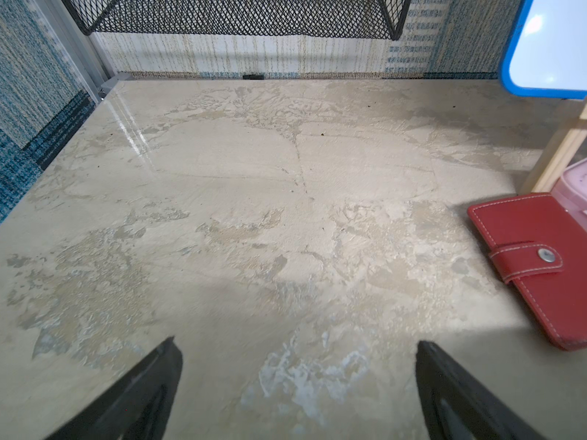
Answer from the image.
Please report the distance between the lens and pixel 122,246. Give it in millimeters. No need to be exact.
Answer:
roughly 207 millimeters
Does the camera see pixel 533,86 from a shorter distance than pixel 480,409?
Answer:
no
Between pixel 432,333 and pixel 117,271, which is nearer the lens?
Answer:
pixel 432,333
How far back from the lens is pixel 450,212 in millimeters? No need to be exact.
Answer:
roughly 213 millimeters
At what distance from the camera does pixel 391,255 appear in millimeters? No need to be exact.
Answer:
roughly 192 millimeters
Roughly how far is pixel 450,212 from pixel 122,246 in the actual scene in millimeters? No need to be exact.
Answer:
roughly 279 millimeters
